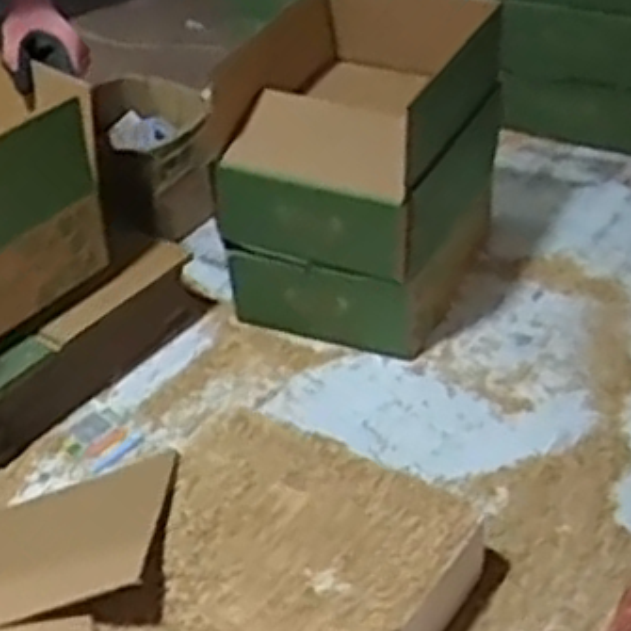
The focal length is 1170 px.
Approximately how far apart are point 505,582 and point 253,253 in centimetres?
40.0

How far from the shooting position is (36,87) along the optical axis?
3.524 ft

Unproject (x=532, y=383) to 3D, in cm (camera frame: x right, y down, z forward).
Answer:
(19.5, 6.1, 107.3)

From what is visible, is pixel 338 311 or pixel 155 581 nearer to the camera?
pixel 155 581

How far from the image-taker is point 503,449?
3.328 feet

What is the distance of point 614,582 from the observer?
2.905 feet

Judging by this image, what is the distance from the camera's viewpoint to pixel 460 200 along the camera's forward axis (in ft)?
4.019

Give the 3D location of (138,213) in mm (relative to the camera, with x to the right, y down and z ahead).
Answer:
(-189, -109, 1237)

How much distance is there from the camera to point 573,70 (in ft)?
4.495

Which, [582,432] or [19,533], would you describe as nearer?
[19,533]

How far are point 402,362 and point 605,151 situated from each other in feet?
1.455

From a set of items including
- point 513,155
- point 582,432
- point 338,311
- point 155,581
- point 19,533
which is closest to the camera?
point 155,581

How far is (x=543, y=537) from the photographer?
0.924 m

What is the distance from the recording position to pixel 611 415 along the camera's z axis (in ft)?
3.348

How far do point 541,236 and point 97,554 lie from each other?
0.675 m

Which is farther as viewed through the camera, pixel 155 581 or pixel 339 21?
pixel 339 21

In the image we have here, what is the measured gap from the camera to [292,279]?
111.9 cm

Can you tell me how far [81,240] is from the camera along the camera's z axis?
1.065 meters

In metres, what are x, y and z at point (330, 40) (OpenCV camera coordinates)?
(0.016, -0.291, 1.234)

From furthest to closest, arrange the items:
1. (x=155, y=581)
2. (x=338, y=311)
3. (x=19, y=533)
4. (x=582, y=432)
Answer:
1. (x=338, y=311)
2. (x=582, y=432)
3. (x=19, y=533)
4. (x=155, y=581)

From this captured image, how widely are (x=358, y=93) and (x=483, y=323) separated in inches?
11.71

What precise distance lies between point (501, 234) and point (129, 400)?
46.3 centimetres

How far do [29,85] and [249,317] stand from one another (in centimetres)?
31.4
